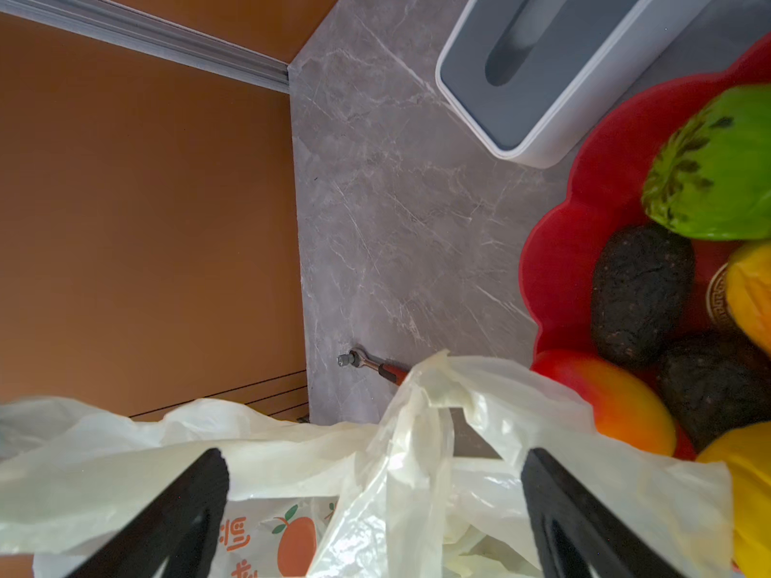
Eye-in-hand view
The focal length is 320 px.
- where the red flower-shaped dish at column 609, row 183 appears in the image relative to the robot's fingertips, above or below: above
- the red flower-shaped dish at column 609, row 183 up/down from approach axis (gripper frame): 44 millimetres up
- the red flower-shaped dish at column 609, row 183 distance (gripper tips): 226 millimetres
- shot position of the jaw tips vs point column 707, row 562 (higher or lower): higher
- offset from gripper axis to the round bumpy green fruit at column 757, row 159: 160 millimetres to the right; 69 millimetres up
